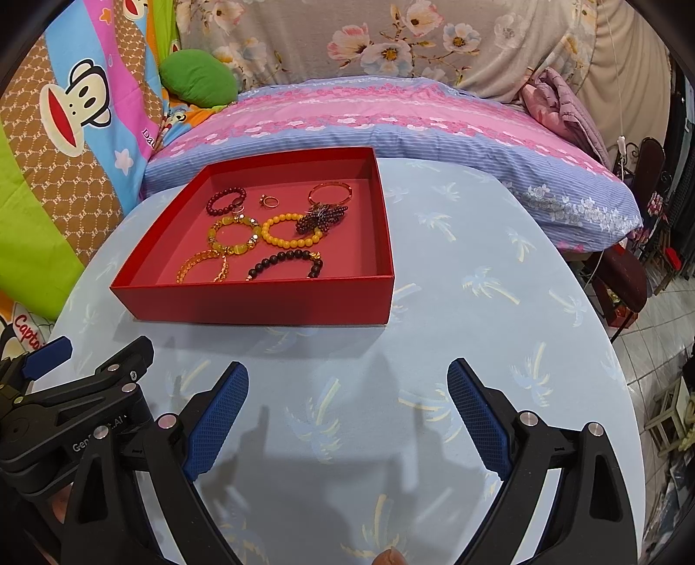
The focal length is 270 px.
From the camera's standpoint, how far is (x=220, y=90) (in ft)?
2.226

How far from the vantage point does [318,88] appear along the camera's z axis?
788mm

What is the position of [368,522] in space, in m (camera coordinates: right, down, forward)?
(0.011, 0.131, 0.111)

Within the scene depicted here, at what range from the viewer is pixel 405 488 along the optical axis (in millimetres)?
124

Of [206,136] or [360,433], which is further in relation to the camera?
[206,136]

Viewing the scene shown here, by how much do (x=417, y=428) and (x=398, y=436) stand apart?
13mm

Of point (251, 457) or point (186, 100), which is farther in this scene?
point (186, 100)

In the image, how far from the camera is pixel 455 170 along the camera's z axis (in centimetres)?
37.6

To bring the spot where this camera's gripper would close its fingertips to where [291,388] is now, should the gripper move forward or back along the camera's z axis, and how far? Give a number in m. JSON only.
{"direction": "forward", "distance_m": 0.040}

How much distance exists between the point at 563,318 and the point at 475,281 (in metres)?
0.097

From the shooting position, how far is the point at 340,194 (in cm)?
32.3

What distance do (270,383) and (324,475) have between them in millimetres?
72

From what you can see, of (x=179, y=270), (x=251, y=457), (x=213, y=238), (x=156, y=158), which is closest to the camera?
(x=251, y=457)

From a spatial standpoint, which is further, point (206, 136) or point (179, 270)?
point (206, 136)

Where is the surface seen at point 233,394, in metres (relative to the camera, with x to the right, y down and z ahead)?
(-0.044, 0.039, 0.091)

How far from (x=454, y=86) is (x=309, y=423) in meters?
1.331

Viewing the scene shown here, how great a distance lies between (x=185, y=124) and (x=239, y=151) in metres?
0.380

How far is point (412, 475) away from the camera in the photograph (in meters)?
0.129

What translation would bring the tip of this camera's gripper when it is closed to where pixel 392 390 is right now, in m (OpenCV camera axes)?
(0.027, 0.027, 0.037)

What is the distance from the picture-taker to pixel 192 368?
0.584 feet

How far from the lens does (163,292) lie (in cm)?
16.9

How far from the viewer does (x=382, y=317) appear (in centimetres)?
18.9

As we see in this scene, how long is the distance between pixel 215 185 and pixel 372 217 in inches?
9.69

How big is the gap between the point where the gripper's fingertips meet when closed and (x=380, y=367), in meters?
0.054

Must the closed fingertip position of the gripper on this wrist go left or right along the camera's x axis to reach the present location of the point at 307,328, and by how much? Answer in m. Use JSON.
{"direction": "left", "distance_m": 0.032}

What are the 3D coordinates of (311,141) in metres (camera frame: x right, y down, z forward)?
(-0.065, -0.263, 0.416)

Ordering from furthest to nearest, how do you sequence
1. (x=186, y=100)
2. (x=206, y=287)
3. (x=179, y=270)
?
(x=186, y=100), (x=179, y=270), (x=206, y=287)
